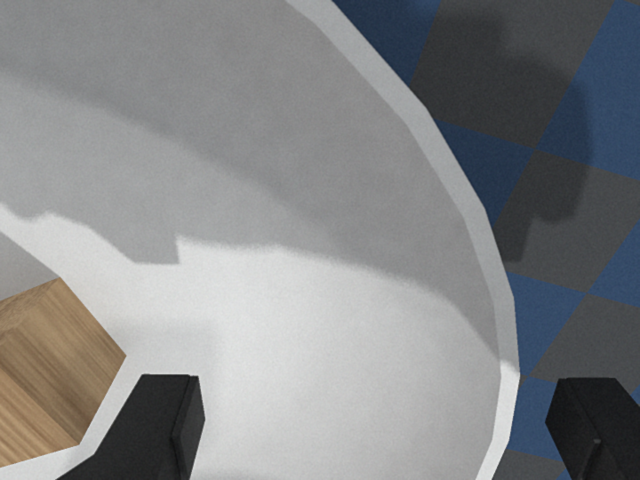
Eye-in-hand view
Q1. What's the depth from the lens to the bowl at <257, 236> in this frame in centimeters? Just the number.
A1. 11.3

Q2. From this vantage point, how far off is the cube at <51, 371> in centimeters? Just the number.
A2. 11.0

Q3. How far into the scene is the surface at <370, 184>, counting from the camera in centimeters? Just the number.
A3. 8.5

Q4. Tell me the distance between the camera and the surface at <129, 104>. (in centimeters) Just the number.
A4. 9.7

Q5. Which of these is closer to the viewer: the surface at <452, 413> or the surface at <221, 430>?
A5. surface at <452, 413>

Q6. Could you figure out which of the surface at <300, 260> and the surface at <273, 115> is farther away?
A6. surface at <300, 260>

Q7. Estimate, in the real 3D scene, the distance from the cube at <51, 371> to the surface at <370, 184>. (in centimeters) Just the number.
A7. 8.2

